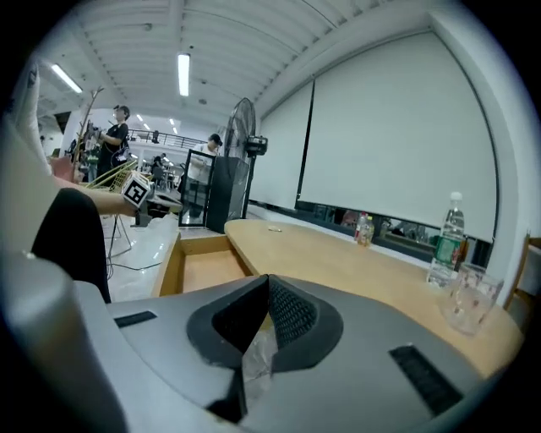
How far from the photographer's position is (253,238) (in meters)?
0.37

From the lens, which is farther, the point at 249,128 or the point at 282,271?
the point at 249,128

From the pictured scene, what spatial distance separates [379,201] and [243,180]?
5.308ft

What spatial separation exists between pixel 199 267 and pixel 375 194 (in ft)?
3.76

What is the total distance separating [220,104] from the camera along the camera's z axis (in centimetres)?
265.0

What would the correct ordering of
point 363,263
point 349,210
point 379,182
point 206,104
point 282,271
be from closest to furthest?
1. point 282,271
2. point 363,263
3. point 379,182
4. point 349,210
5. point 206,104

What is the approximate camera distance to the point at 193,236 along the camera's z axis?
1394mm

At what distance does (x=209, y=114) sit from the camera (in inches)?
118.81

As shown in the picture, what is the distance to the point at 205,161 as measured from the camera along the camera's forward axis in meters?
1.57

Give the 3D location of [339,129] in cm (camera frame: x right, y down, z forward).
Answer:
(69.3, -85.4, 106.0)

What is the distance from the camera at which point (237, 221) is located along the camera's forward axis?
0.59 metres

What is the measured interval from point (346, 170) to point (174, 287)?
4.330 ft

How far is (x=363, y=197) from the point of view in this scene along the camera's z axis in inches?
34.55

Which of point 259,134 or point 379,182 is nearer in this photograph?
point 379,182

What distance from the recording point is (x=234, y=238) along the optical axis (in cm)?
33.7

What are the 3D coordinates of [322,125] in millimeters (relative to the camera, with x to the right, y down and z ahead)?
(595, -1021, 1238)

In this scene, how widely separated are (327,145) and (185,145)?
930.8cm

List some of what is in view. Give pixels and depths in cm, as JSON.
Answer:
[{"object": "drawer", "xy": [208, 265], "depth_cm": 36.3}]
